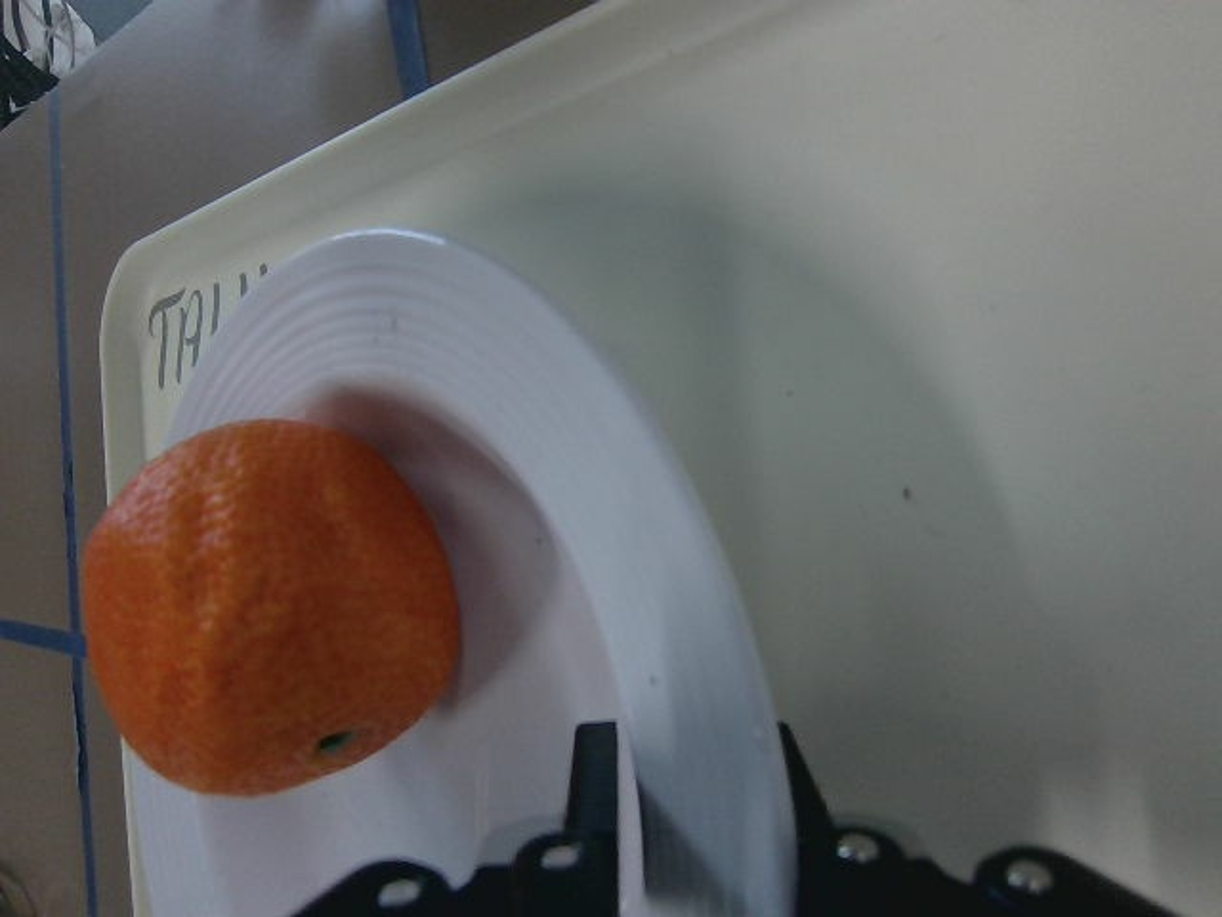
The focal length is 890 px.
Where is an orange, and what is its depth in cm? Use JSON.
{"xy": [270, 583], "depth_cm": 17.3}
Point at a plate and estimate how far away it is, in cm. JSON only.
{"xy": [388, 335], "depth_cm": 17.4}
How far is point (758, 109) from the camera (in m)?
0.169
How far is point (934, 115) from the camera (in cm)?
14.8
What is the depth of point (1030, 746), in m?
0.141
